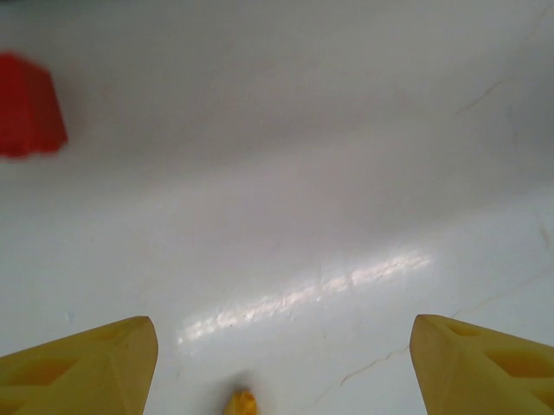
How far does the surface at (491, 70) lie from the point of view of this shot? No need to be exact. Reply in plain English. Its depth is about 213 mm.
Depth to the red lego located at (30, 105), please. No need to be exact. Reply in plain English. 155 mm from the camera.
Camera-to-surface at (115, 260) range? No need to be exact. Reply in plain English. The camera is 197 mm from the surface at (115, 260).
If I'm looking through this camera, how far away is the surface at (360, 322)? No need to be exact. Reply in plain English. 224 mm.
How far is the surface at (360, 322) away from the surface at (180, 31)? No need to be exact. Reply in plain English. Close to 208 mm.
In this picture, how far from the camera is the surface at (180, 31)? No need to be exact. Reply in plain English. I'd say 186 mm.
closer one? the surface at (92, 398) / the surface at (273, 62)
Reply in plain English. Looks like the surface at (92, 398).
Tell me if the surface at (46, 54) is nearer to the camera than 240 mm. True or false? true
